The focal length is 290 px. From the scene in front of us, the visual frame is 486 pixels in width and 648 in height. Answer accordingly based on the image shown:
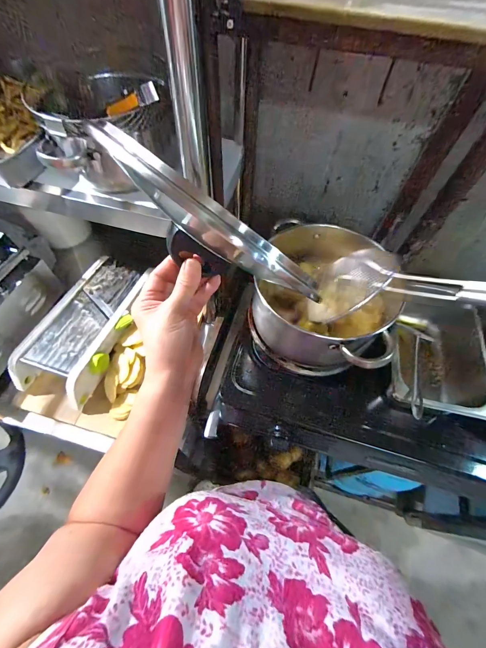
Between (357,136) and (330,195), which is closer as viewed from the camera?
(357,136)

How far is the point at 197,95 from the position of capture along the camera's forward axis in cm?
32.2

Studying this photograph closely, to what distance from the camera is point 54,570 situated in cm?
20.8

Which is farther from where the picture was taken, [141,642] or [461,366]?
[461,366]

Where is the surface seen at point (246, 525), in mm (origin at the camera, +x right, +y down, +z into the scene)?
(3, 177, 247)

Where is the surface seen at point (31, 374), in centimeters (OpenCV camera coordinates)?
(-42.2, 10.2, 56.6)

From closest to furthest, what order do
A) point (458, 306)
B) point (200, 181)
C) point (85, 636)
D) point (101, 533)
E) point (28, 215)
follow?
point (85, 636) → point (101, 533) → point (200, 181) → point (458, 306) → point (28, 215)

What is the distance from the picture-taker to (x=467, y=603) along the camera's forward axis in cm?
93.5

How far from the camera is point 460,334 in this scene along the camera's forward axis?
55.8cm

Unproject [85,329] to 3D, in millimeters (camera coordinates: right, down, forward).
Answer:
(-326, 12, 592)

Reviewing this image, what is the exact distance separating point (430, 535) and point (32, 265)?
1.528m

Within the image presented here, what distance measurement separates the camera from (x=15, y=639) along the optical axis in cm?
15.7

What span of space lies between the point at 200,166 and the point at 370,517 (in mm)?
1321

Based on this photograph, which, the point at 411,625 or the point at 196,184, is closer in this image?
the point at 411,625

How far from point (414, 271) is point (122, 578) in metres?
0.870

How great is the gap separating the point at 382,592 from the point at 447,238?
0.750 metres

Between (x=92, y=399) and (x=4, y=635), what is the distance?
0.449m

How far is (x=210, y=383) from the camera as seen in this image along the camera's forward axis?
695mm

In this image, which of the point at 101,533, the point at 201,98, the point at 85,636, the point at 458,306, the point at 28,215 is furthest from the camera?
the point at 28,215

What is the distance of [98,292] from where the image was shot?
0.652m

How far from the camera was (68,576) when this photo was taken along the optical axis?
0.662 ft

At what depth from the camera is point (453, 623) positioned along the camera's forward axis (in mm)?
916

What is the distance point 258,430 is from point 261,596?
2.082ft
